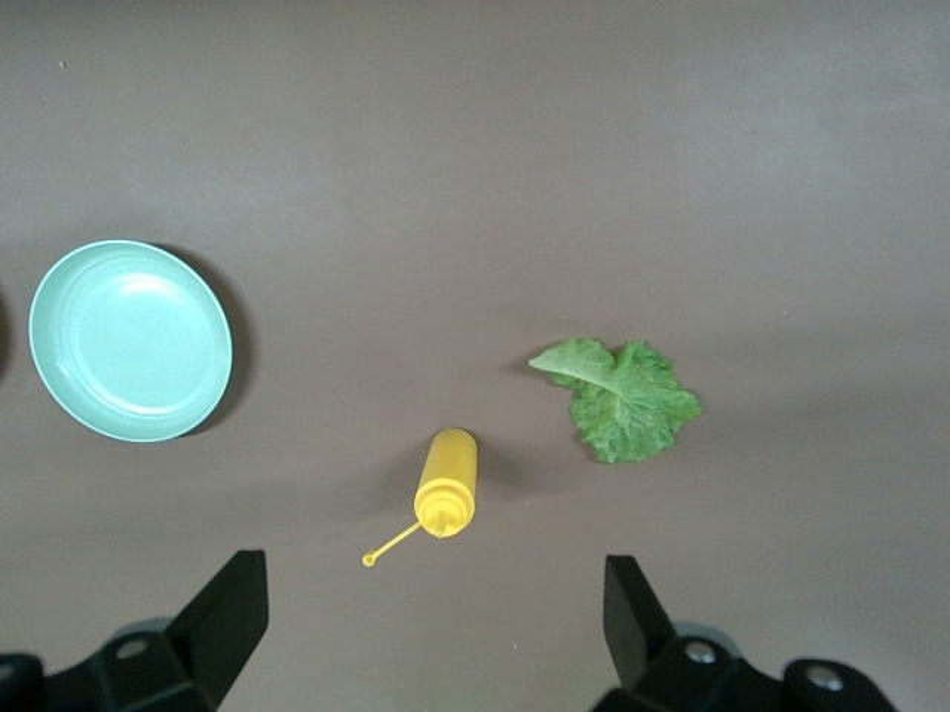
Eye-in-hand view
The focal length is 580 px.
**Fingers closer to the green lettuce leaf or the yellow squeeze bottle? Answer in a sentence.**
The hand is nearer to either the yellow squeeze bottle or the green lettuce leaf, and that one is the yellow squeeze bottle.

